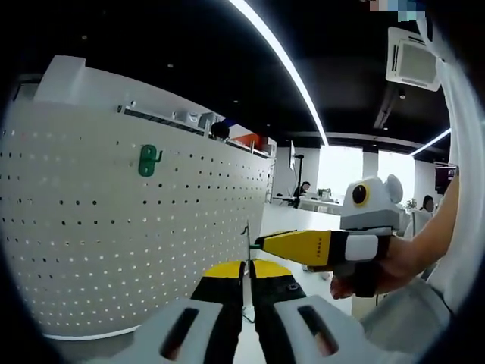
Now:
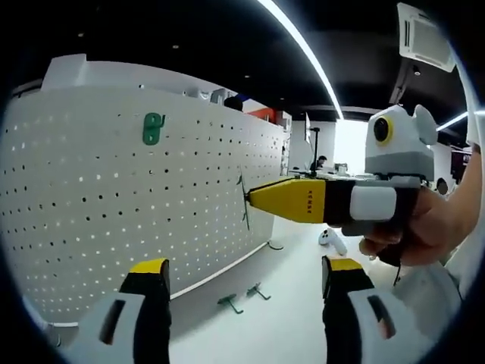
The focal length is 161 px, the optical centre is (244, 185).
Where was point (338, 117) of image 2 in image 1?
[323, 143]
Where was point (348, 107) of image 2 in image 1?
[333, 133]
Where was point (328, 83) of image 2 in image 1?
[314, 110]
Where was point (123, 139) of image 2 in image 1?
[120, 168]
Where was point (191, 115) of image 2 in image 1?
[184, 149]
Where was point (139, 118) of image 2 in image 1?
[136, 149]
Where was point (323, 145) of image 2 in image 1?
[307, 171]
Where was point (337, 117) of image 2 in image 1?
[322, 143]
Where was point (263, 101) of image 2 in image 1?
[249, 126]
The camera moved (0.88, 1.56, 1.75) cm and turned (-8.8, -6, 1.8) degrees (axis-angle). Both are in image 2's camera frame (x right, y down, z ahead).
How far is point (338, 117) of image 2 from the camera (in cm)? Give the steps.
In image 1: (323, 143)
Lens distortion: too large to triangulate
Depth by eye ≈ 439.8 cm
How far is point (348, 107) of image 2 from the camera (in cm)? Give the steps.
In image 1: (333, 133)
Lens distortion: too large to triangulate
Depth by eye ≈ 362.2 cm
